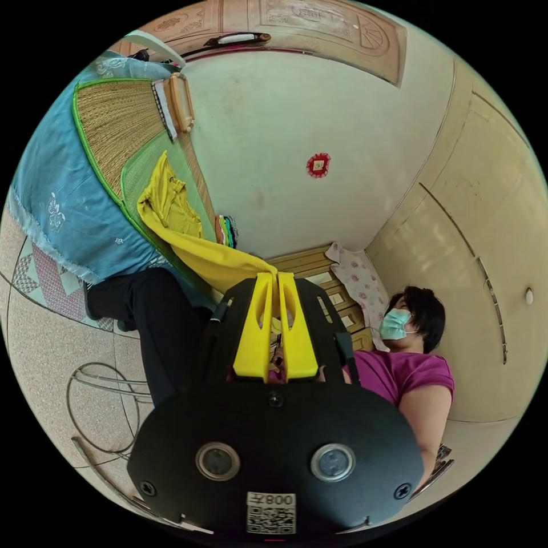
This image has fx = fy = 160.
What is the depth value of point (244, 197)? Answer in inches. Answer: That's 64.3 in.
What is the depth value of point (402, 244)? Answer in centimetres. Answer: Depth: 243.6 cm.
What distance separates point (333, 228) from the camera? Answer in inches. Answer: The camera is 99.1 in from point (333, 228).
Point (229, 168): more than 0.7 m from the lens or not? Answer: Yes.
